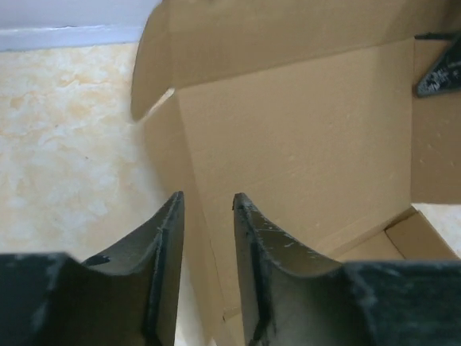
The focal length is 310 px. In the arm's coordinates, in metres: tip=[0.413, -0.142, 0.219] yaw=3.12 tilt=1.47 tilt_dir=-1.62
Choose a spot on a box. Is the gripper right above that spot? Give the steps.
Box: at (292, 110)
Where the gripper would land: (180, 290)
Error right in the image ≈ 0.074 m
Error up in the image ≈ 0.110 m
Image right, in the arm's axes = (cos(yaw), sin(yaw)) = (cos(3.12), sin(3.12)) = (-1.000, 0.022)
Image up, in the arm's axes = (-sin(yaw), cos(yaw)) = (-0.022, -1.000)
Move = error right × image right + error up × image up = 0.074 × (-1.000, 0.022) + 0.110 × (-0.022, -1.000) = (-0.076, -0.108) m
New position = tip + move = (0.413, -0.142) + (-0.076, -0.108) = (0.337, -0.250) m
Length of the move = √((-0.076)² + (-0.108)²) = 0.132 m
Lined up (within 0.02 m)? 0.132 ≥ 0.02, so no
